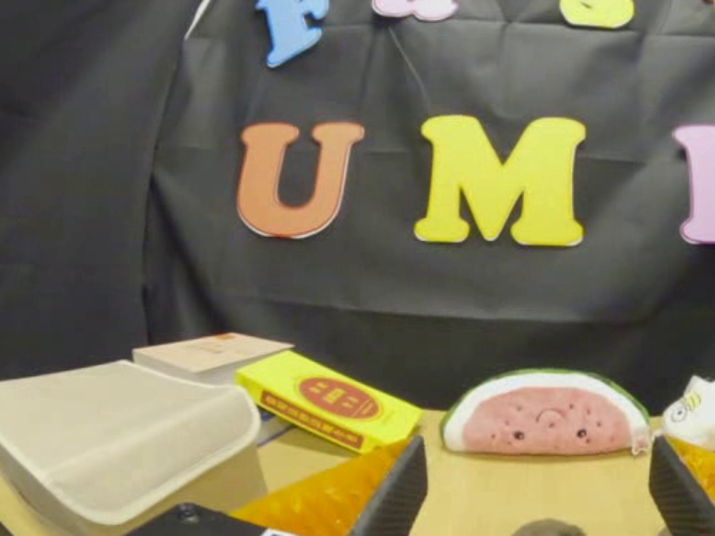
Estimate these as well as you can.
[request] the depth at the wooden table at [543, 493] (cm)?
[reply] 47.7
[request] how far away is point [263, 86] from the camera in this shot
Give it in cm.
[reply] 116.1
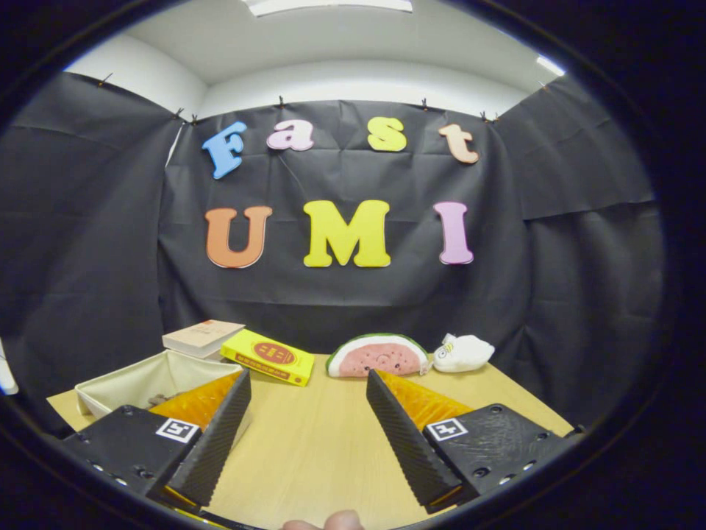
[request] the depth at point [234, 196] (cm)?
[reply] 97.3
[request] how far away is the flat yellow carton at [269, 357] from the camera in this shot
Give it in cm.
[reply] 59.4
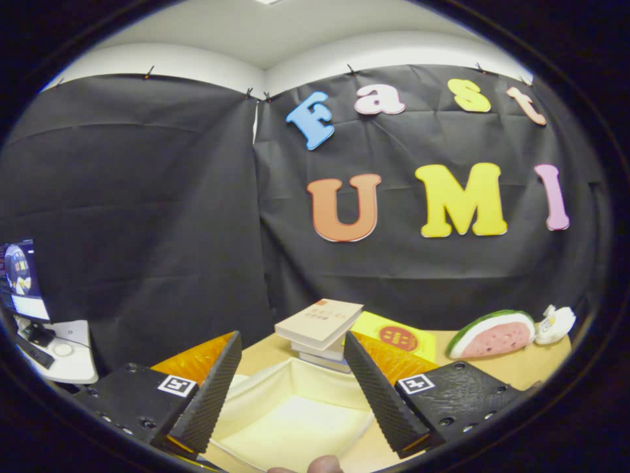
[request] the depth at point [296, 311] (cm)?
[reply] 104.7
[request] how far away is the yellow card at [398, 336] from the camera in this shot
Give it in cm.
[reply] 50.0
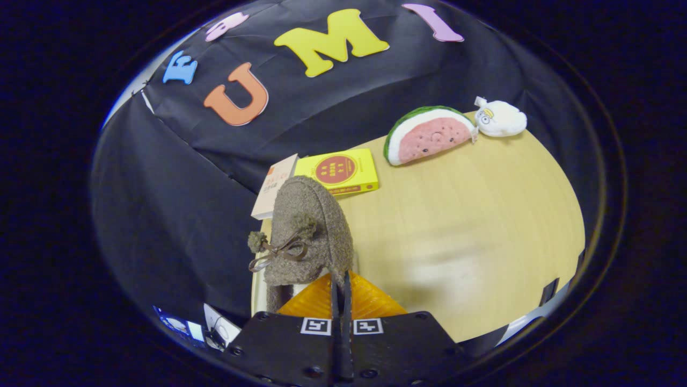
[request] the depth at point [372, 299] (cm)?
[reply] 9.5
[request] how far away is the wooden table at [482, 226] from the camera in this shot
Give it in cm.
[reply] 31.5
